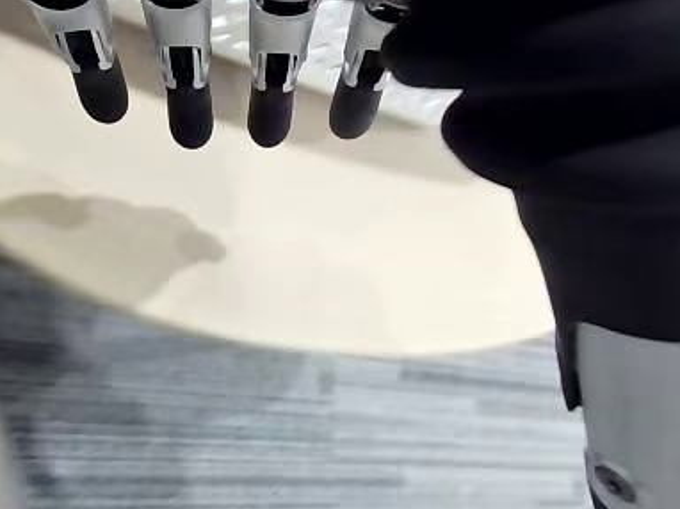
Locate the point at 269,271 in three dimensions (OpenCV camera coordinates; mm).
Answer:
(-32, 7, 239)

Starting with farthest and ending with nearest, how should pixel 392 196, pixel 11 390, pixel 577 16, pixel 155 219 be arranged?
1. pixel 11 390
2. pixel 392 196
3. pixel 155 219
4. pixel 577 16

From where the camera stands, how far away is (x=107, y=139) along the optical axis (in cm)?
20.8

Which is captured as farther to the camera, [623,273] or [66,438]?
[66,438]

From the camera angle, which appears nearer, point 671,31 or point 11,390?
point 671,31

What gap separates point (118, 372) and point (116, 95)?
1.658ft

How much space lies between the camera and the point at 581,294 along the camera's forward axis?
0.08m

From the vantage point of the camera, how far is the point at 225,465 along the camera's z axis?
628 mm

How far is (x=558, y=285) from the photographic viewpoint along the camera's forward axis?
0.282 feet

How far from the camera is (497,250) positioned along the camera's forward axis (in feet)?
1.00

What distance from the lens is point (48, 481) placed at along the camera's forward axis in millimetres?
534

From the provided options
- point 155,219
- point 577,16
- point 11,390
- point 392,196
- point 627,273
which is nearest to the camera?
point 577,16

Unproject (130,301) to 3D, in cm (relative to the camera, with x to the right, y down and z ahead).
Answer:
(-8.1, 1.8, 20.5)

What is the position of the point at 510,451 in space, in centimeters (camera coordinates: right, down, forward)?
(24.8, 28.8, 84.7)

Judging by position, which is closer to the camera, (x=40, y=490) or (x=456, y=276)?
(x=456, y=276)

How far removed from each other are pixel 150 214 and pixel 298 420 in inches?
20.44

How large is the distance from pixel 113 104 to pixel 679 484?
153mm

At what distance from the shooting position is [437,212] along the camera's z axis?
29.3cm

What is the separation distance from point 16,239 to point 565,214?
184mm

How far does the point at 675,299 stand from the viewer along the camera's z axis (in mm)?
76

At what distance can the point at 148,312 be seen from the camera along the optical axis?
209mm

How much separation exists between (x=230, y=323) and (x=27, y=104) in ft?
0.38

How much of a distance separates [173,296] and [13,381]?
1.390ft
